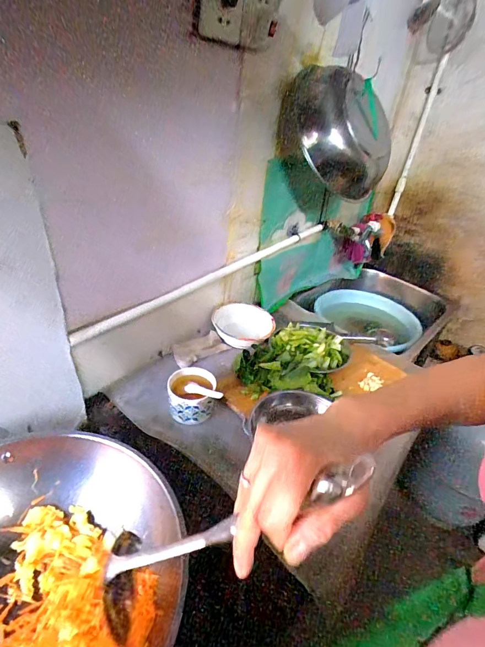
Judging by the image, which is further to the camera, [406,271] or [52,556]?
[406,271]

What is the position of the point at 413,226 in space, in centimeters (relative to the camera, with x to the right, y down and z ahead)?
(60.8, -34.7, 128.4)

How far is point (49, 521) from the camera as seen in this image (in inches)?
18.76

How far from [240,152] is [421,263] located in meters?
0.892

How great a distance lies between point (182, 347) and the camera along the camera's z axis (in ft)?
2.837

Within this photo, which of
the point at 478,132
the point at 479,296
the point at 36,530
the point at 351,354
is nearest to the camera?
the point at 36,530

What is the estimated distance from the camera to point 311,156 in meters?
0.855

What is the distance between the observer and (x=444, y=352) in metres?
1.291

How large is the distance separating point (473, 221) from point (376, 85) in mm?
690

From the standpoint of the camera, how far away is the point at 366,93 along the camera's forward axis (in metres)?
0.726

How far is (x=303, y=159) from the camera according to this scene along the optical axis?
0.825 metres

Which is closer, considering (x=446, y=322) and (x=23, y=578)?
(x=23, y=578)

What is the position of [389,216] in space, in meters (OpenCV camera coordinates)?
(0.519, -0.377, 1.272)

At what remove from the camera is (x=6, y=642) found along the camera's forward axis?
1.259 ft

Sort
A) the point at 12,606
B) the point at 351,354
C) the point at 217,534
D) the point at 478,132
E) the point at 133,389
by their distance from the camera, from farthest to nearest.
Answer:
the point at 478,132 > the point at 351,354 > the point at 133,389 > the point at 12,606 > the point at 217,534

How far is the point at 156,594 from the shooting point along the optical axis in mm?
398

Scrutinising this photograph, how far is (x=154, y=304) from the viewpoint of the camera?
0.727m

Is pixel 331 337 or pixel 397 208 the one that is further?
pixel 397 208

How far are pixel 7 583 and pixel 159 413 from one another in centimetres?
34.1

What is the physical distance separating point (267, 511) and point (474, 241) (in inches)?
51.80

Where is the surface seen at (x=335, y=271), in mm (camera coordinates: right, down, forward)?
(338, -190, 1312)

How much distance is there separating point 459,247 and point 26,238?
51.21 inches

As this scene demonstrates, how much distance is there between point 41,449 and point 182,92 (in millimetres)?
593
